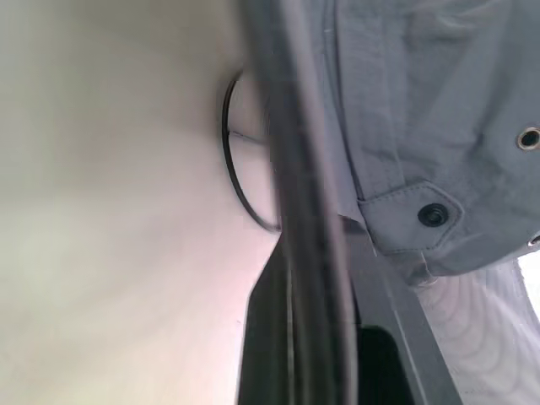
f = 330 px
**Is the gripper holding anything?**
It isn't clear from this view whether the gripper is holding or touching anything.

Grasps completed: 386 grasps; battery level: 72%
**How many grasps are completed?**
386 grasps have been completed.

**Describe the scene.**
A close-up view shows a blurry dark bar crossing the frame in front of a plain pale surface. On the right is grey fabric with stitching, metal-rimmed eyelets and a tab with a dark round button or snap. A thin black curved piece and some dark angular parts are also visible.

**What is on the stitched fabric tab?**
A dark round button or snap

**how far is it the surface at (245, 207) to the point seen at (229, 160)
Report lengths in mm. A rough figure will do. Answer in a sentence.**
The straight-line distance between the surface at (245, 207) and the point seen at (229, 160) is 36 mm.

